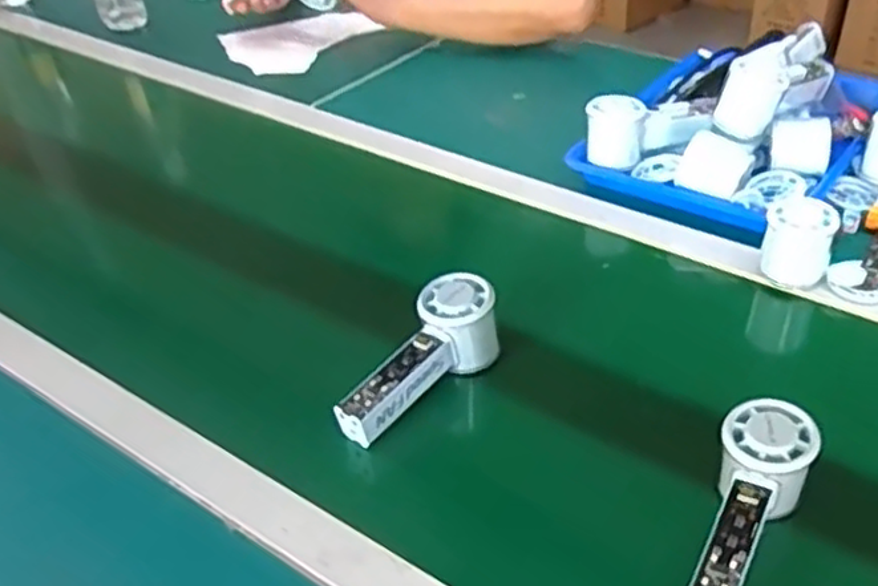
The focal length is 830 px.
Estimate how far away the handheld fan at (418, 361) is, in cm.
62.7
